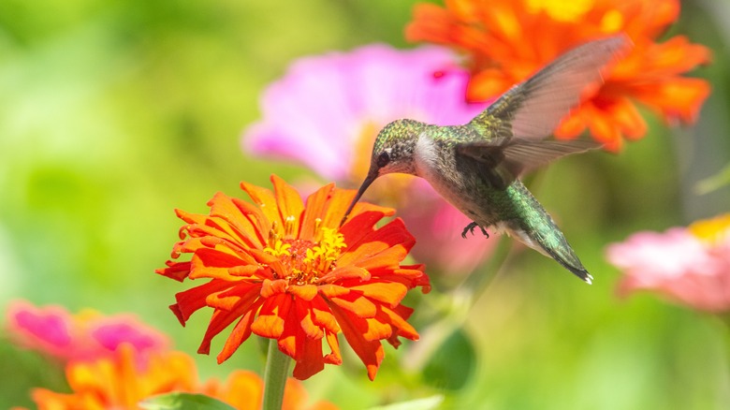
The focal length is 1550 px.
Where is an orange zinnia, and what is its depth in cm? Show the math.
Pixel: (298, 273)
Edge pixels: (172, 253), (427, 290)
Span in the image = √((427 − 172)² + (290 − 253)²) = 258 px
Actual span ≈ 6.0 cm
Depth = focal length × actual span ÷ span in the image = 1550 × 6.0 ÷ 258 = 36.0 cm
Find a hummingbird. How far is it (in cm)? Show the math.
Pixel: (503, 150)
Edge pixels: (343, 220), (629, 46)
Span in the image = √((629 − 343)² + (220 − 46)²) = 335 px
Actual span ≈ 9.4 cm
Depth = focal length × actual span ÷ span in the image = 1550 × 9.4 ÷ 335 = 43.5 cm
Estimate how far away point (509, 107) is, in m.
0.441
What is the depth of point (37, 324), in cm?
45.3
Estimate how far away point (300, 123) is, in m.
0.578
